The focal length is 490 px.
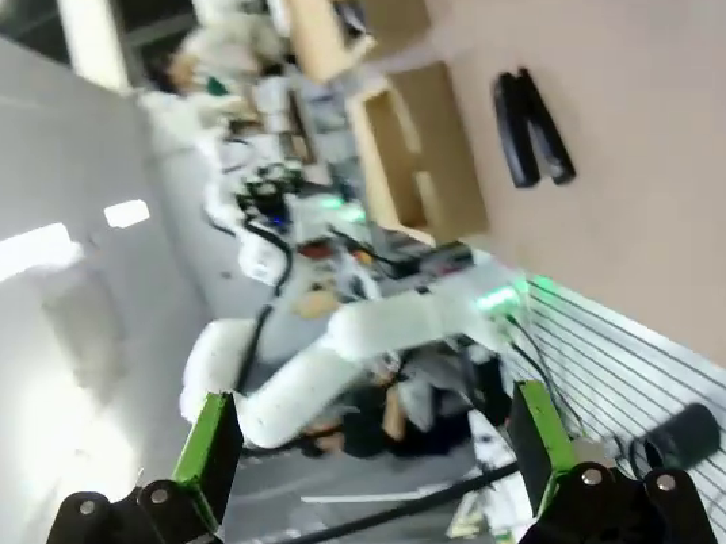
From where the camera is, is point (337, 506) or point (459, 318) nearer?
point (459, 318)

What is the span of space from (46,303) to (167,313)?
225.5 centimetres

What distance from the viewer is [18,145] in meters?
2.529

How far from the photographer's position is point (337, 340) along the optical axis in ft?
3.075

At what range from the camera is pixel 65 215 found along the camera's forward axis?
303.1 cm

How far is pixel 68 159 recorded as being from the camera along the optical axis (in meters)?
3.312

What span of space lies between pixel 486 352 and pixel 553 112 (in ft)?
6.897

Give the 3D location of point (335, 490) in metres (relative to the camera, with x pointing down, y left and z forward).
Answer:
(1.932, 0.234, 4.069)

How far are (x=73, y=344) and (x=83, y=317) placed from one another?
0.300 m

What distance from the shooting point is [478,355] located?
240.8 centimetres

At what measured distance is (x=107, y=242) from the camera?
3.692m

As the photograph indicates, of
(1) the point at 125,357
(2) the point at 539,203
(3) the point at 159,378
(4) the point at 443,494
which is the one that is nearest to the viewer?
(2) the point at 539,203

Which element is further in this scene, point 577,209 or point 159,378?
point 159,378

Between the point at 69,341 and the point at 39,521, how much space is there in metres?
1.187

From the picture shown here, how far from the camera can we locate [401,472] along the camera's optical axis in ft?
13.633

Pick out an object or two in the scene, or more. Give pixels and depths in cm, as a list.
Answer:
- stapler [531, 129]: 44.9 cm

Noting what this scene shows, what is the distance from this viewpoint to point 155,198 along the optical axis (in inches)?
215.90

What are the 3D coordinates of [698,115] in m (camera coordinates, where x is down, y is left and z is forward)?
(-0.103, -0.222, 0.262)
